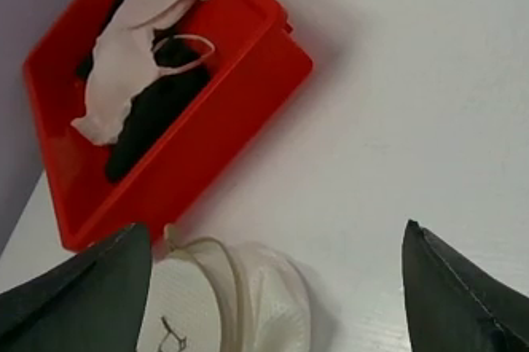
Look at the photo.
Measured along the approach axis, the fingertips are short of the red plastic tray seen at (257, 64) by 32.9 centimeters.
The lateral shift required before the jaws line up with the red plastic tray seen at (257, 64) is 3.1 centimeters left.
